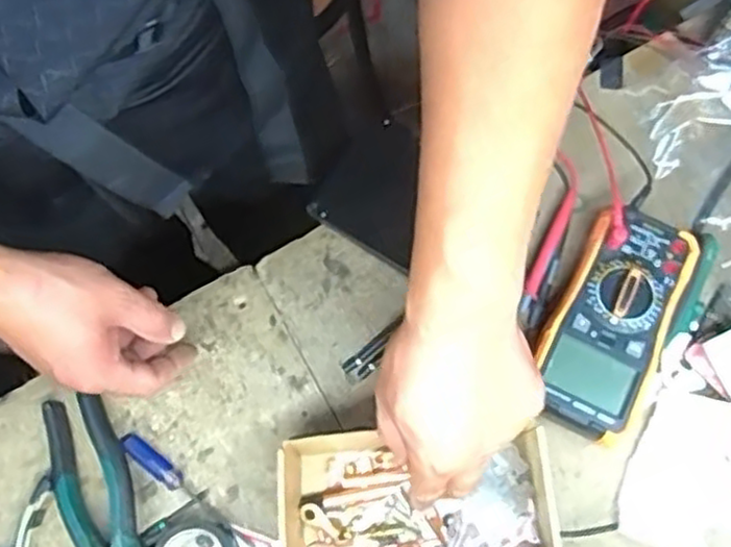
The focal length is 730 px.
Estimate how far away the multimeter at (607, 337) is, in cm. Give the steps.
Edges: (661, 221), (565, 423)
Actual size parallel to the image plane ≈ 16.9 cm
Apparent size = sqrt((661 - 565)^2 + (423 - 221)^2) = 224 px
Distance = focal length * actual size / apparent size = 730 * 16.9 / 224 = 55.1 cm
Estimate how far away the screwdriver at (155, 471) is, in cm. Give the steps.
Edges: (121, 436), (199, 500)
Actual size parallel to the image plane ≈ 7.6 cm
Apparent size = sqrt((199 - 121)^2 + (500 - 436)^2) = 101 px
Distance = focal length * actual size / apparent size = 730 * 7.6 / 101 = 54.9 cm
